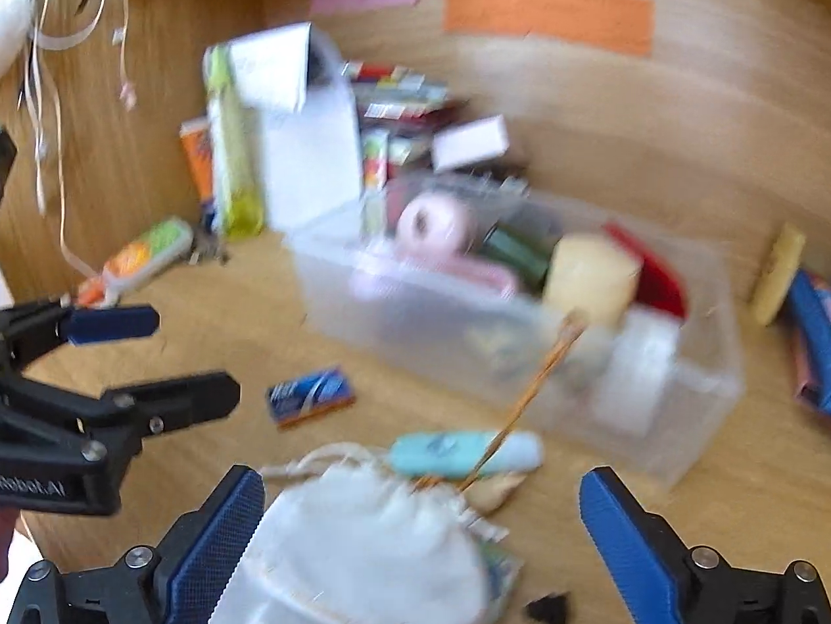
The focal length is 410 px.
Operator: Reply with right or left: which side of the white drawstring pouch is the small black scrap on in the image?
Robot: right
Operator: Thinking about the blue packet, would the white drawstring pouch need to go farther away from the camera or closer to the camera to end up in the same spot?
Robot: farther
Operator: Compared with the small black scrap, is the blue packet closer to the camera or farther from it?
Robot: farther
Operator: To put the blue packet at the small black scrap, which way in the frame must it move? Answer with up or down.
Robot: down
